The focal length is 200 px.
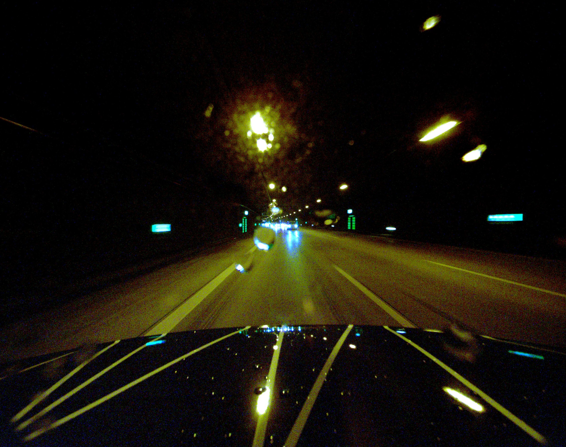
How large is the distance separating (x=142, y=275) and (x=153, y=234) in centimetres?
257

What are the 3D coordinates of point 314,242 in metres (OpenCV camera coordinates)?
(2.46, 1.35, 15.96)

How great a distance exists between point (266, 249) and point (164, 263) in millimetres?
5921

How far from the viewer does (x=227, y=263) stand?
8.61 metres

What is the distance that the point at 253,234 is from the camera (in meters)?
32.1

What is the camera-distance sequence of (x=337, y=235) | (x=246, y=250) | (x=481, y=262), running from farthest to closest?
1. (x=337, y=235)
2. (x=246, y=250)
3. (x=481, y=262)

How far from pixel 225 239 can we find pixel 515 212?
19.5m

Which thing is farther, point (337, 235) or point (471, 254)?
point (337, 235)

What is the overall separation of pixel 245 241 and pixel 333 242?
801 cm

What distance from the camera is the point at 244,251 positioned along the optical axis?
40.0ft

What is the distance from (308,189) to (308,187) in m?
1.54

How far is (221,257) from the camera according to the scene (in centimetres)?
1027

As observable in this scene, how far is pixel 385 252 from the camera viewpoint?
1010 centimetres

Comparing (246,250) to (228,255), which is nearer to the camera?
(228,255)

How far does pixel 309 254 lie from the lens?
409 inches

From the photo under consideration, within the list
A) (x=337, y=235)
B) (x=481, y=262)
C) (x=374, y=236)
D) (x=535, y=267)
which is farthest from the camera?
(x=337, y=235)

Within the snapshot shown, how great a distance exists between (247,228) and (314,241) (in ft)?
60.3

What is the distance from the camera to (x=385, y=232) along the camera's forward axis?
20255mm

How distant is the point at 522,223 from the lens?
8698 millimetres

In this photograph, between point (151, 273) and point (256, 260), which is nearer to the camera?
point (151, 273)

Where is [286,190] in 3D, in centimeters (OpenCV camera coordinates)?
(26, -373, 2083)

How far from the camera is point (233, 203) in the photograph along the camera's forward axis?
22.8m

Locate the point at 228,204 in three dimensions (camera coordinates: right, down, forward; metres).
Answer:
(-5.49, -2.11, 19.46)
